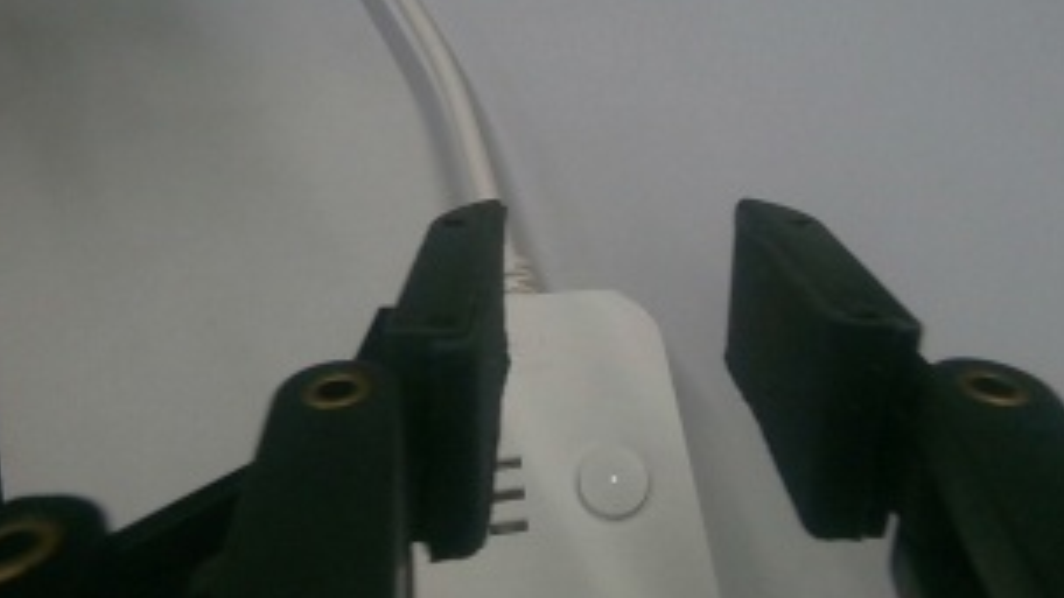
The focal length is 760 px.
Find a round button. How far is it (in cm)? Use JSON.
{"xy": [614, 484], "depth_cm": 15.5}
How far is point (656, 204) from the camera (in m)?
0.236
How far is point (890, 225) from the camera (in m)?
0.230
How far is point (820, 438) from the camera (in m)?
0.075
